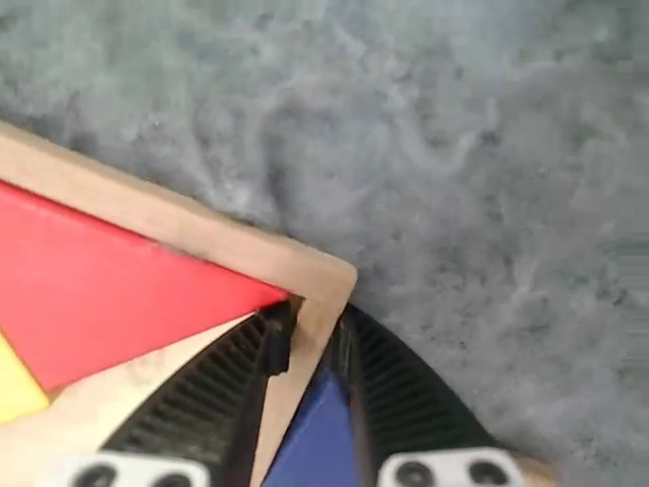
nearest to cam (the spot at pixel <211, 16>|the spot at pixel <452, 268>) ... The spot at pixel <211, 16>
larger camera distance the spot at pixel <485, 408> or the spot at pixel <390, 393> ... The spot at pixel <485, 408>
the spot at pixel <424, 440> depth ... 8cm
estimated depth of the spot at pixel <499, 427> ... 14cm
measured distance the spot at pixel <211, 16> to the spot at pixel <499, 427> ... 13cm
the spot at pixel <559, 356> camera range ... 13cm
